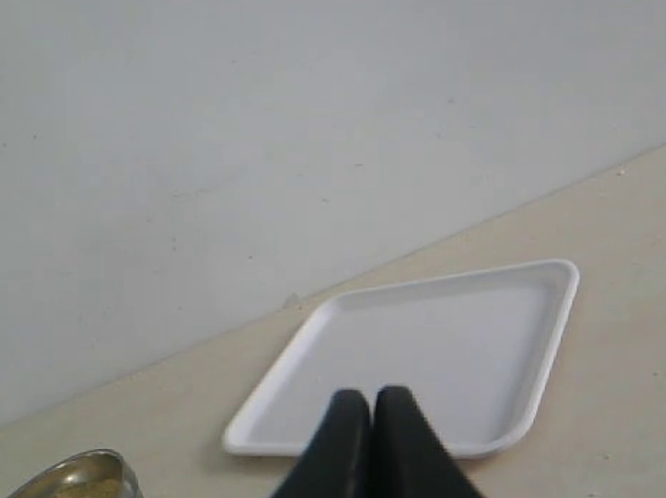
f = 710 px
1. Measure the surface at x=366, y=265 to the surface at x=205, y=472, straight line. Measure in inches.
10.3 in.
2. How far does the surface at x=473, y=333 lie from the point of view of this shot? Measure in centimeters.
52.8 cm.
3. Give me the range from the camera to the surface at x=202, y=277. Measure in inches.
28.4 in.
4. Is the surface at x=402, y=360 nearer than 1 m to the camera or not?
Yes.
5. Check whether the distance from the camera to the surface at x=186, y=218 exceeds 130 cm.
No.
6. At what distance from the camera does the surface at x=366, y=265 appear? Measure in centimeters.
71.2 cm.
